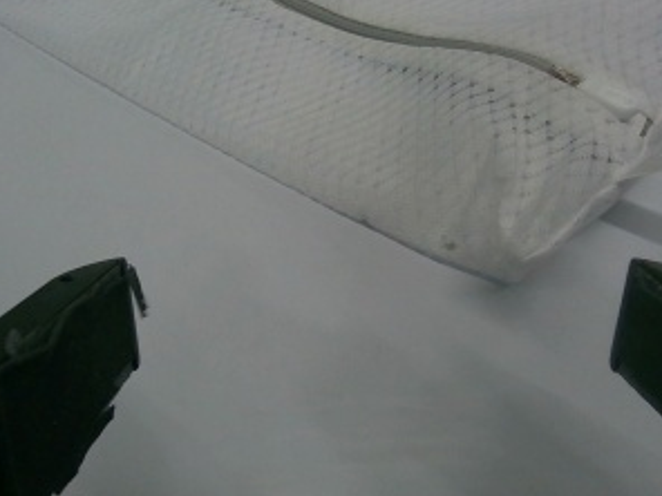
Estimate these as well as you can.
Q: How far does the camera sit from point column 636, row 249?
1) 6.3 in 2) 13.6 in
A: 1
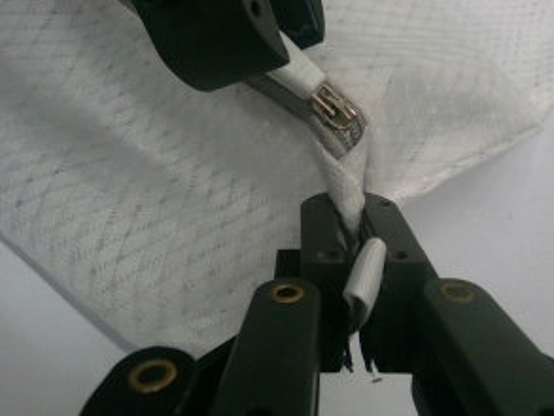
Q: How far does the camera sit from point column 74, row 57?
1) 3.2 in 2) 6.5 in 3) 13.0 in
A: 2
